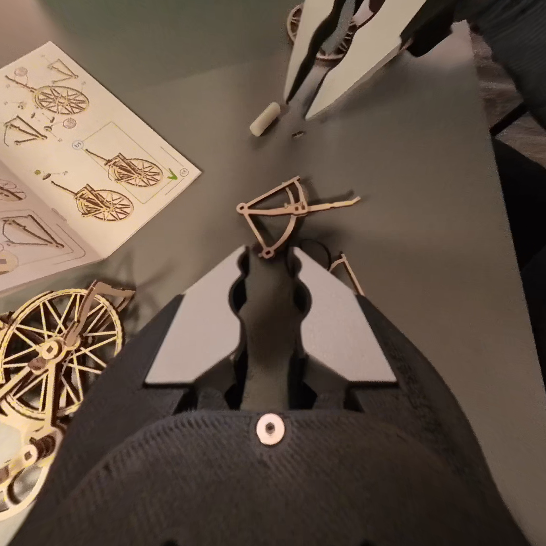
How far apart, point to point, are pixel x=440, y=136 and pixel x=172, y=385, in inches? 10.1 inches
i need the depth for pixel x=172, y=385
Give it in inches. 2.5 inches
Estimate how far from the lens pixel x=387, y=146 is. Give it in inches. 7.3 inches
does pixel x=93, y=81 exceed 4 inches in distance from the camera
True or false? True
Tell me which of pixel x=440, y=136 and pixel x=93, y=205 is more distant from the lens. Pixel x=440, y=136
How far is pixel x=184, y=2 from where the picture was taken, in inches? 7.8 inches
Checking: how far is pixel x=483, y=449 from my camera right now, in inches? 5.7 inches
